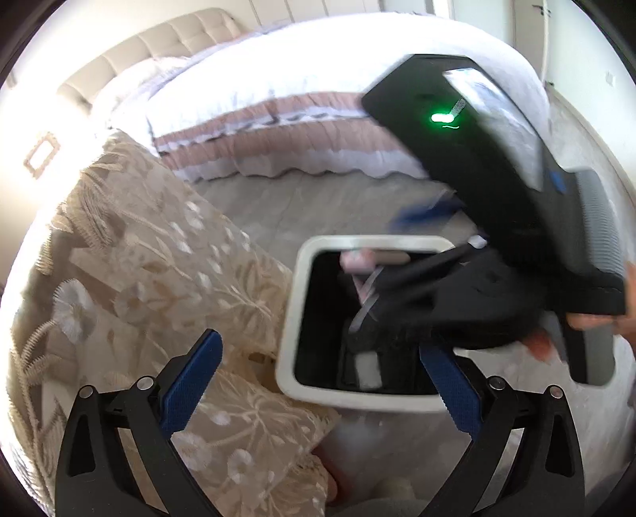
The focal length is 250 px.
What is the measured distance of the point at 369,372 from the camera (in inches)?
17.27

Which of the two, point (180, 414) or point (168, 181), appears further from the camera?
point (168, 181)

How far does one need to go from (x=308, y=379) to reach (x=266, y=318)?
0.106m

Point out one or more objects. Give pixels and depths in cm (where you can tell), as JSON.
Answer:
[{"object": "white-rimmed square bin", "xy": [290, 318], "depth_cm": 27.5}, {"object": "tube", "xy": [358, 261]}]

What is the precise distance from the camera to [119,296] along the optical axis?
0.077 metres

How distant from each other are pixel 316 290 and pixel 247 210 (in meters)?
0.608

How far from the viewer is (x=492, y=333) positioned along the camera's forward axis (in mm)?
63

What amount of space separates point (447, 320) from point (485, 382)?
28 millimetres

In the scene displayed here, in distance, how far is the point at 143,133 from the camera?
752 mm

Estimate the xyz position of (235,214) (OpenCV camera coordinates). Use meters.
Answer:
(-0.302, -0.185, 0.837)

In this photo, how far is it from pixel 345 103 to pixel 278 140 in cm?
27.4

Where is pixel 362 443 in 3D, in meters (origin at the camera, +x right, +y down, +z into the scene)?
(0.091, 0.375, 0.412)

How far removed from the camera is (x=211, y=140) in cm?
76.4

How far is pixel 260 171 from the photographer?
2.870 ft

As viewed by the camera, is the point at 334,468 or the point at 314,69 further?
the point at 314,69

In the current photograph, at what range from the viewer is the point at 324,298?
366 mm

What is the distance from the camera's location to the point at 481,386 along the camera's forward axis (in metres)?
0.061

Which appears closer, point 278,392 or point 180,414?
point 180,414
